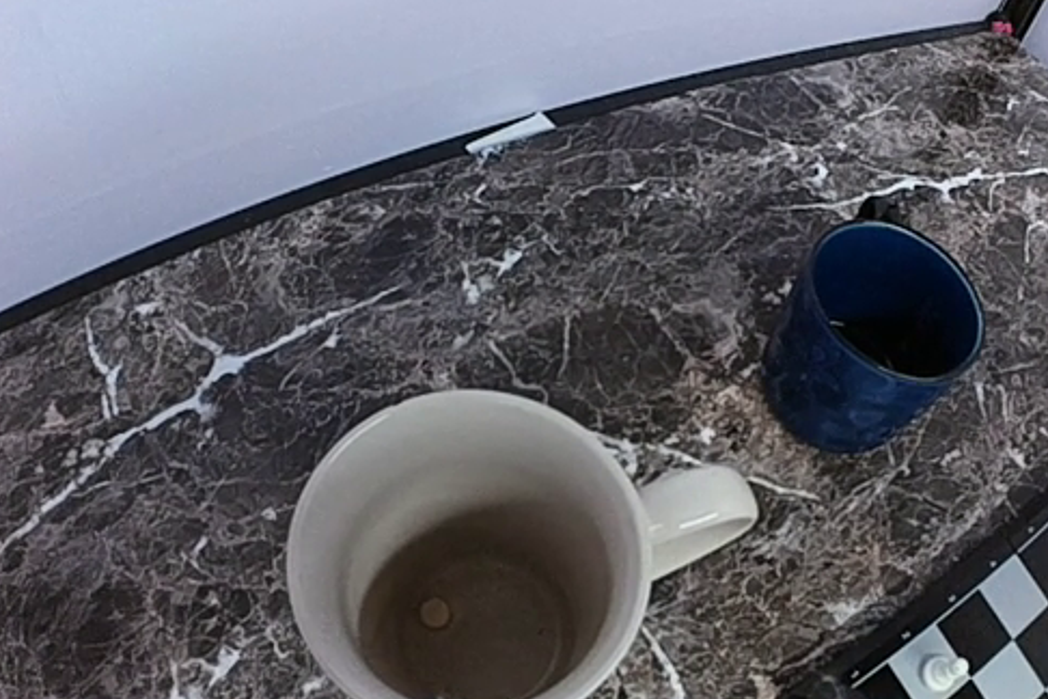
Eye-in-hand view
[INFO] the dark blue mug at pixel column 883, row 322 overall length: 11.5 cm
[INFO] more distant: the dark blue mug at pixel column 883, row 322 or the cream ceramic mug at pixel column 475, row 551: The dark blue mug
